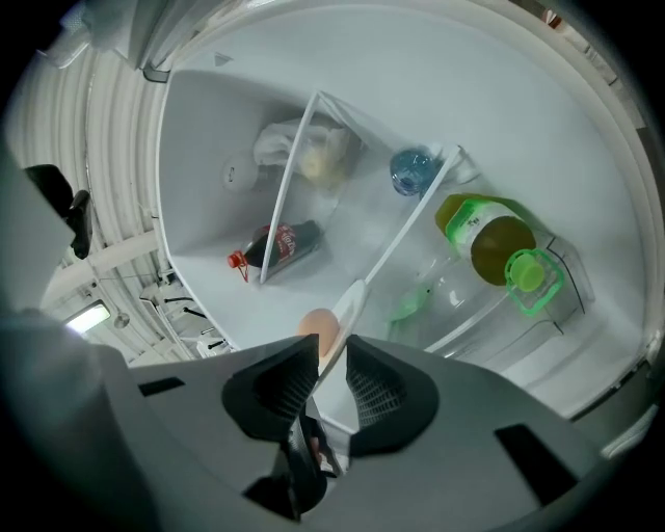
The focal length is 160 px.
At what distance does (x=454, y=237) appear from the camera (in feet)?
0.627

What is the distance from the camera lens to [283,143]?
0.997ft

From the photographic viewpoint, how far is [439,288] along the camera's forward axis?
35.7 centimetres

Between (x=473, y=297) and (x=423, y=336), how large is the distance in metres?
0.165

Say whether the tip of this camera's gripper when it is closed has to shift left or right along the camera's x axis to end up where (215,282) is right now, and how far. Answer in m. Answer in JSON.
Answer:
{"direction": "left", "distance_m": 0.270}

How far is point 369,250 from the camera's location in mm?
516

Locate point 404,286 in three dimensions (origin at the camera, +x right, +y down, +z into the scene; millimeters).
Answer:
(249, 90, 495)

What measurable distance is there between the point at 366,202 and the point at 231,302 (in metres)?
0.457

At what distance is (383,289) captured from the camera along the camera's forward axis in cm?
53.6

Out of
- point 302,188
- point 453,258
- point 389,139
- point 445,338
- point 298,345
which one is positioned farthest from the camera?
point 302,188

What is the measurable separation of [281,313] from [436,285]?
0.402 metres

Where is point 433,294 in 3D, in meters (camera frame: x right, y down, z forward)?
(0.266, 0.091, 0.357)

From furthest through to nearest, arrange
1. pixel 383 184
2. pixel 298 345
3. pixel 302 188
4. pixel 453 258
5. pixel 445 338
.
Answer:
pixel 302 188 > pixel 383 184 > pixel 453 258 > pixel 445 338 > pixel 298 345

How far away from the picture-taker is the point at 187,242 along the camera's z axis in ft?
1.081

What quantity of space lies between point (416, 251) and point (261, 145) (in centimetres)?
51.4

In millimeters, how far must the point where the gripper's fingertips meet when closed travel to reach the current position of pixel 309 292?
327

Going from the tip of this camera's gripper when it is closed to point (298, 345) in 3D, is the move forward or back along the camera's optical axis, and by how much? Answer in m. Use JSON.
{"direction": "back", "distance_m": 0.019}

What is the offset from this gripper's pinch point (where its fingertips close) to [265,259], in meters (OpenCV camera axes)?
(-0.139, -0.054, 0.226)

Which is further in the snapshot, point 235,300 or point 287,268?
point 287,268

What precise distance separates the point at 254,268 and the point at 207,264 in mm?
126

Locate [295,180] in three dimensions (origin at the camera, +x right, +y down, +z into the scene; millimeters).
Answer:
(-121, -273, 496)

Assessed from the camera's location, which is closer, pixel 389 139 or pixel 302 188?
pixel 389 139

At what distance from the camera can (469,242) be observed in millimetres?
153

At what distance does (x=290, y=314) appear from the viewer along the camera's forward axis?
1.153ft

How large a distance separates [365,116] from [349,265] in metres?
0.449

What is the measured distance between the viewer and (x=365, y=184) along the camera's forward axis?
17.34 inches
